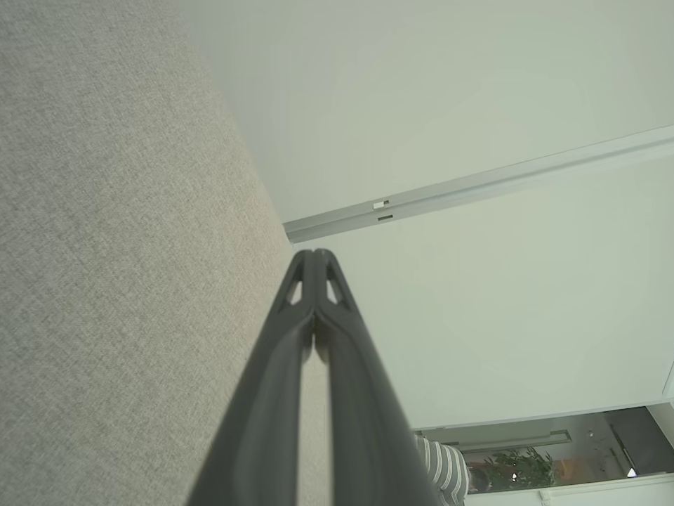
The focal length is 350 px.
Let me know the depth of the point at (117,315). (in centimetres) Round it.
16 cm.
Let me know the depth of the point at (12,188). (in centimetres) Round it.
12 cm.
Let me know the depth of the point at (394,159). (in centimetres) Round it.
68 cm.
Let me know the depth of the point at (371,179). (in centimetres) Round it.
72 cm.
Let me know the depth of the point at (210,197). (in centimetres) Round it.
27 cm.
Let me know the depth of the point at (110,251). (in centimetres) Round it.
16 cm.
